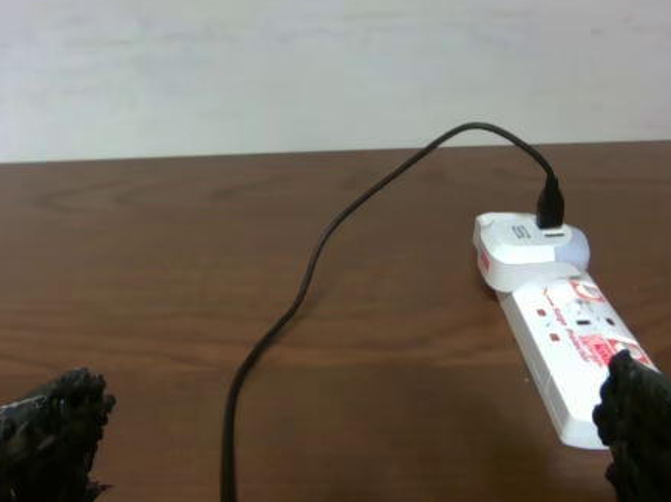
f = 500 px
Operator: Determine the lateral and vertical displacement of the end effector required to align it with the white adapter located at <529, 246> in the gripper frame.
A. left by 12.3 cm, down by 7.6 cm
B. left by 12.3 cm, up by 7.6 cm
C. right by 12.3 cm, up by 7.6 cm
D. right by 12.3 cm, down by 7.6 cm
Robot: D
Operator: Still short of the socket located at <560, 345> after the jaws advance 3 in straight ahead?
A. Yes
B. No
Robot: A
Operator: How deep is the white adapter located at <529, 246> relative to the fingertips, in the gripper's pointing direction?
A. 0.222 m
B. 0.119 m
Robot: A
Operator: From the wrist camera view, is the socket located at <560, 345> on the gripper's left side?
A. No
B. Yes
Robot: A
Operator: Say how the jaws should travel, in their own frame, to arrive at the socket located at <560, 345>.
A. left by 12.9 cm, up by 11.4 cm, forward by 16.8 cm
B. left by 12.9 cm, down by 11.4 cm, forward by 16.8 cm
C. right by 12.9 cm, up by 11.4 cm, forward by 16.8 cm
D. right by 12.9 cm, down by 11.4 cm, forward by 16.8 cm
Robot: D
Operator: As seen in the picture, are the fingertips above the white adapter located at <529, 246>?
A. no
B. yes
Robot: A
